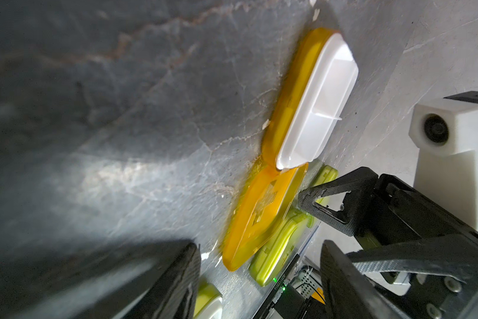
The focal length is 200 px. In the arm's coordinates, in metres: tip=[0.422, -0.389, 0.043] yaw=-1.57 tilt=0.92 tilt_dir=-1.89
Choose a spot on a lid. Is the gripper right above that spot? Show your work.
Lid: pixel (245, 231)
Spot straight below the gripper: (223, 222)
Offset right in the picture ≈ 0.009 m
Offset up in the picture ≈ -0.014 m
Picture right, in the arm's axes = (cos(yaw), sin(yaw)) = (cos(-1.57), sin(-1.57)) = (0.001, -1.000)
Picture up, in the arm's axes = (-sin(yaw), cos(yaw)) = (1.000, 0.001)
Move = offset right · picture right + offset up · picture up = 0.009 · (0.001, -1.000) + (-0.014) · (1.000, 0.001) = (-0.014, -0.009) m
New position = tip + move = (0.422, -0.389) + (-0.014, -0.009) = (0.408, -0.398) m
Distance to move = √((-0.014)² + (-0.009)²) = 0.017 m
Lined up (within 0.02 m)? 0.017 < 0.02, so yes
